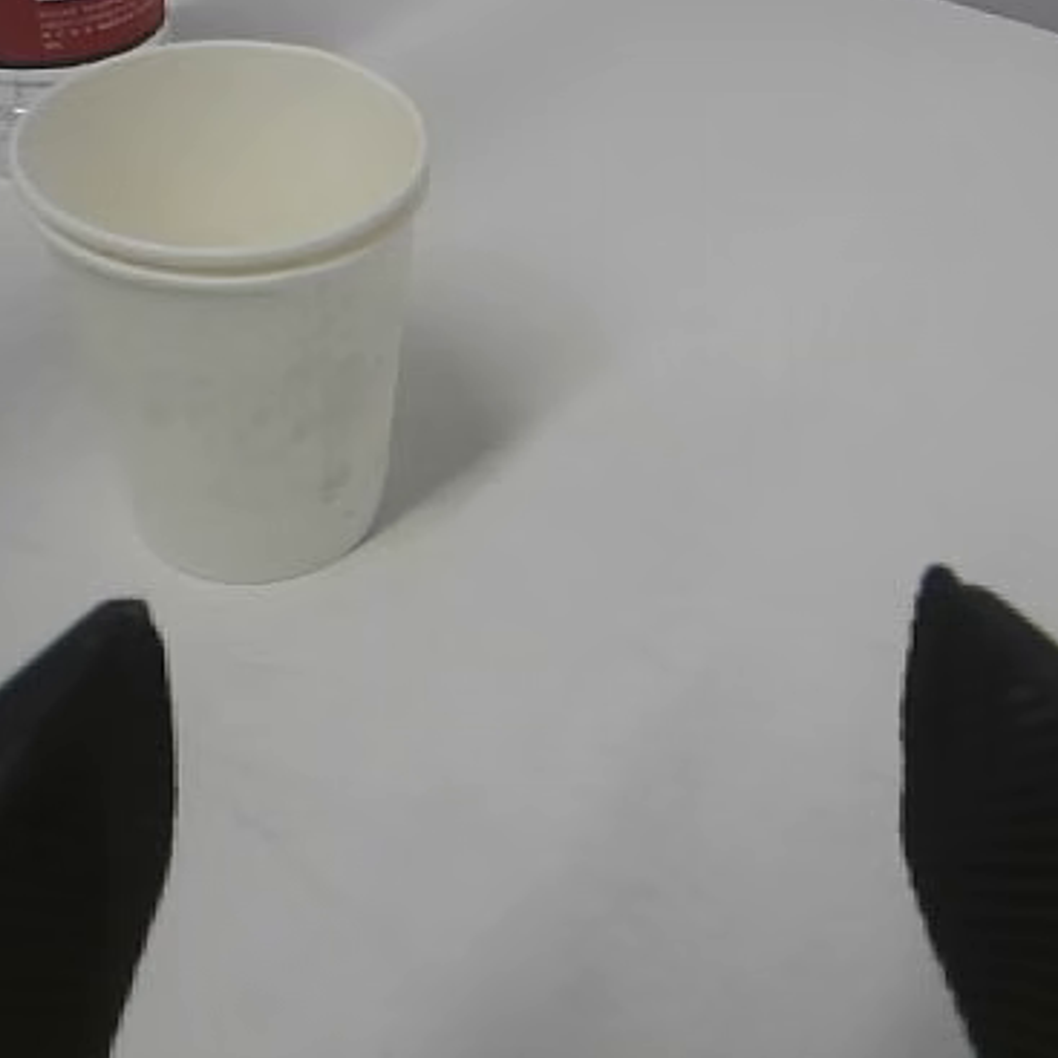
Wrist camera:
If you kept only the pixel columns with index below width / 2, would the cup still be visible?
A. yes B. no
A
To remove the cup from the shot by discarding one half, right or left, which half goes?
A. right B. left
B
